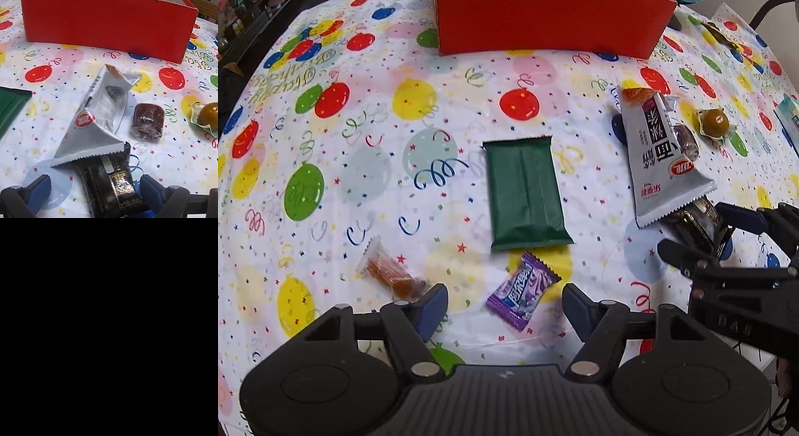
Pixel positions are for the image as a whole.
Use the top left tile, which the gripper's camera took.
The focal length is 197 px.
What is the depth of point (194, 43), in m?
0.36
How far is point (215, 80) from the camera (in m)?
0.28
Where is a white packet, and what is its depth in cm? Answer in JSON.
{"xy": [98, 116], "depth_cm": 16.2}
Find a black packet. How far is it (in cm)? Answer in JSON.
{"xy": [114, 187], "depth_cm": 14.6}
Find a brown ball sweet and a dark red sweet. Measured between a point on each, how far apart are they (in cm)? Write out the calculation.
Brown ball sweet: at (213, 116), depth ≈ 20.1 cm
Dark red sweet: at (148, 121), depth ≈ 18.9 cm
Difference across the image ≈ 8.7 cm
Depth difference = 20.1 - 18.9 = 1.2 cm
Total distance = √(difference across the image² + depth difference²) = √(8.7² + 1.2²) = 8.8 cm
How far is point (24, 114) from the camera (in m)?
0.21
